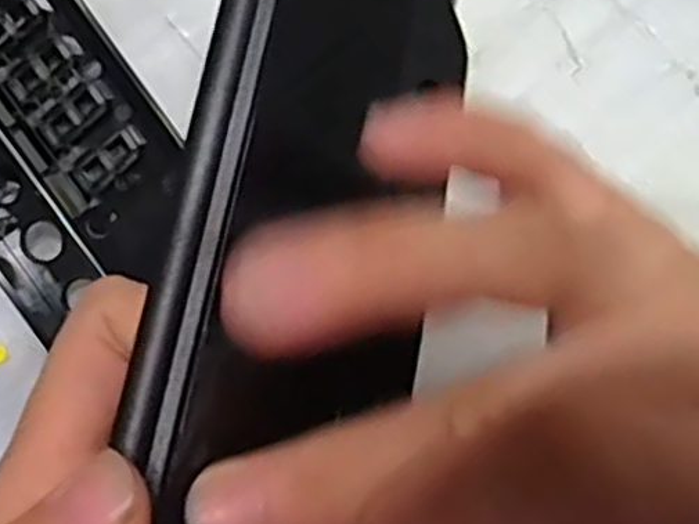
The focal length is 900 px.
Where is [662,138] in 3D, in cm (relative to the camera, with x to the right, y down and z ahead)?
(11.2, -4.6, 33.9)

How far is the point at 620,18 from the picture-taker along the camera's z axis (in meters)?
0.343

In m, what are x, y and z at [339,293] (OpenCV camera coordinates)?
(-0.002, 0.004, 0.121)

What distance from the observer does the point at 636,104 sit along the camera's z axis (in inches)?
13.39

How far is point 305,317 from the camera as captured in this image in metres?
0.120

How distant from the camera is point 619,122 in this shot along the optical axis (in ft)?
1.116

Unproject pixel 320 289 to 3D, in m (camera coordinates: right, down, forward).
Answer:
(-0.004, 0.003, 0.121)

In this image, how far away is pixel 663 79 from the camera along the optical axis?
1.117ft

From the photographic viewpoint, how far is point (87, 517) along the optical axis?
132mm

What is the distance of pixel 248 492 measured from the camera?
0.479 feet

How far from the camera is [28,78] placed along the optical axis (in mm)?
260

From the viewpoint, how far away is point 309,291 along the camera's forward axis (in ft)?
0.395
